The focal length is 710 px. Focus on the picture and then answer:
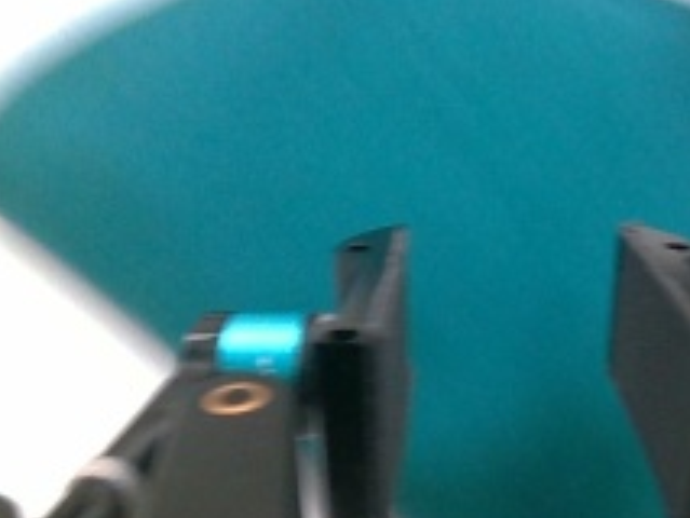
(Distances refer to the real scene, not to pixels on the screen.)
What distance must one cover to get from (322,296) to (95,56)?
0.103m

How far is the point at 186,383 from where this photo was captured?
0.275 ft

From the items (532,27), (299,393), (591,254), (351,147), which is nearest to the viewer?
(299,393)

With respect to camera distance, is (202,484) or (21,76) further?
(21,76)

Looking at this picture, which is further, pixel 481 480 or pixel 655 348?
pixel 481 480

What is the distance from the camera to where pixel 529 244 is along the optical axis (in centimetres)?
17.9

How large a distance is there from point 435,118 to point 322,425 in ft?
0.447

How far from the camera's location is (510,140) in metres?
0.198

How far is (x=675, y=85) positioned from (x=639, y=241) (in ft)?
0.430

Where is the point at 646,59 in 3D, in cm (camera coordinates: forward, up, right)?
(21.4, 6.4, 9.6)

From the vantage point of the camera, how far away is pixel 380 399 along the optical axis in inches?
3.29

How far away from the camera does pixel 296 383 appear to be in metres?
0.084

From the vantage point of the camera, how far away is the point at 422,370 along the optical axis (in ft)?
0.527

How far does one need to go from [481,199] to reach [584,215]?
28 millimetres

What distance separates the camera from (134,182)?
193 millimetres

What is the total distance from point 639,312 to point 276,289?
9.9cm

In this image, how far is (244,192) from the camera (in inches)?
7.53

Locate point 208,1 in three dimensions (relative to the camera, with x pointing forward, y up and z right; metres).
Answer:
(0.228, 0.080, -0.041)

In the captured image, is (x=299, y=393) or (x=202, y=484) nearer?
(x=202, y=484)

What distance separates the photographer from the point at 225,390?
0.077m

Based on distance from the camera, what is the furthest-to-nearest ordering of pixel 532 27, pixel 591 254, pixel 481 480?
pixel 532 27 > pixel 591 254 > pixel 481 480

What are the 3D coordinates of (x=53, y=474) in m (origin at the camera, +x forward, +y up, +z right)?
(0.148, -0.043, -0.057)
